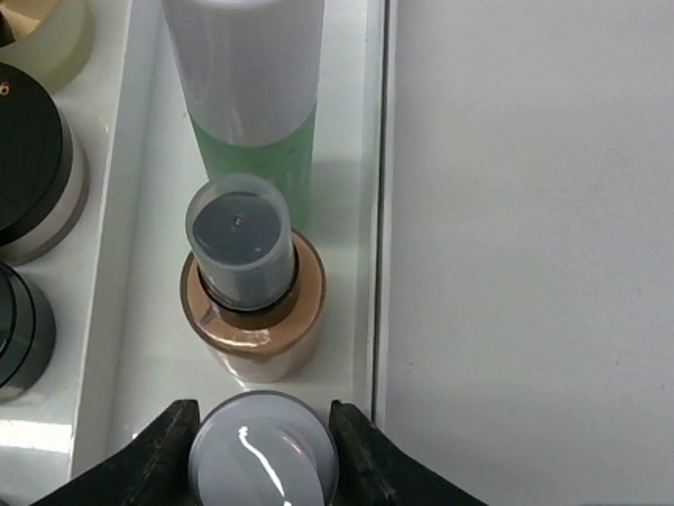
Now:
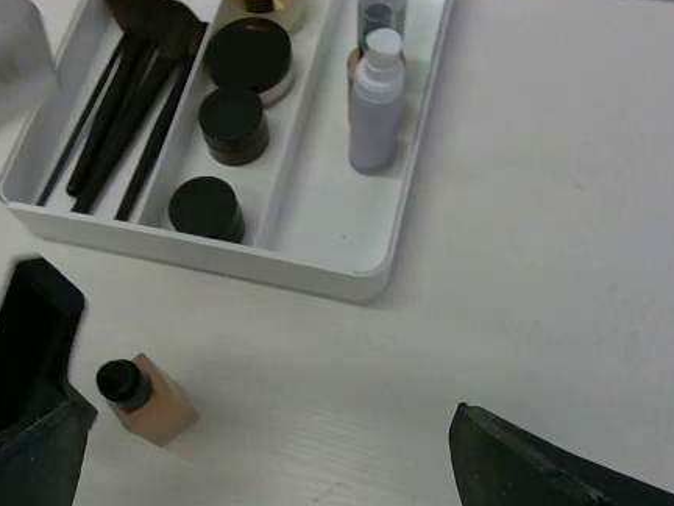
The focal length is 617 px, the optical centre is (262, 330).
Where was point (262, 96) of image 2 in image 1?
[15, 246]
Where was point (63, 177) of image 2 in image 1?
out of view
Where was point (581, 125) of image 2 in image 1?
[669, 216]
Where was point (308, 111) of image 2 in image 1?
[126, 257]
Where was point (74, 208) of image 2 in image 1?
out of view
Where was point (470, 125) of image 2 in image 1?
[459, 242]
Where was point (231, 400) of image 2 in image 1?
out of view
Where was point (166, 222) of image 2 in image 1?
out of view
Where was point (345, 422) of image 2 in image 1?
out of view
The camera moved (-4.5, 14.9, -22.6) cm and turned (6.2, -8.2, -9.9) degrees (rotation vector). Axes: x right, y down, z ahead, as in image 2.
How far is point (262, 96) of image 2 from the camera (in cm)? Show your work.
Same point in image 1: (15, 246)
Lens distortion: small
Corrected for the turn = (15, 246) rotated by (-6.2, 8.2, 9.9) degrees = (126, 284)
Disparity in y = 284 - 96 = 188 px
Pixels from centre = 284 - 330 = -46 px
Depth = (focal length × move down - pixels from centre × move ahead) / disparity = (617 × 14.9 - (-46) × (-22.6)) / 188 = (9193.3 - 1039.6) / 188 = 8153.7 / 188 = 43.4 cm
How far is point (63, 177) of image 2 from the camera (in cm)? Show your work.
Same point in image 1: out of view, so can't triangulate
Estimated depth ≈ 44.9 cm
